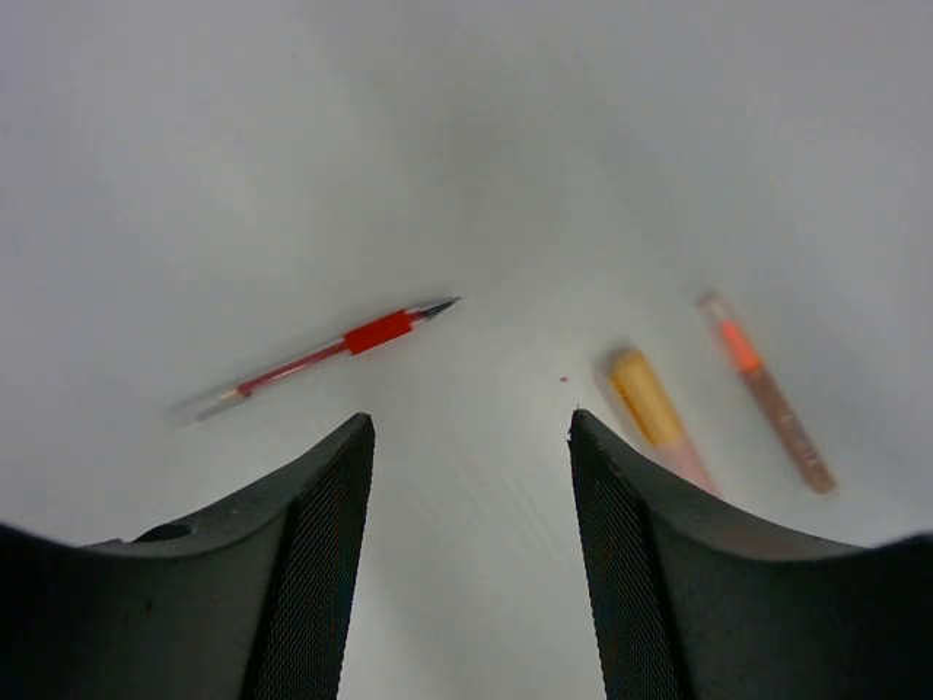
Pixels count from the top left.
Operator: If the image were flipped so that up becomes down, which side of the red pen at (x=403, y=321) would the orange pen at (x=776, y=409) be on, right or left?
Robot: Right
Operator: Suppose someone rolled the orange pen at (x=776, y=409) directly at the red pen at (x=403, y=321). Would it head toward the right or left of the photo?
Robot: Left
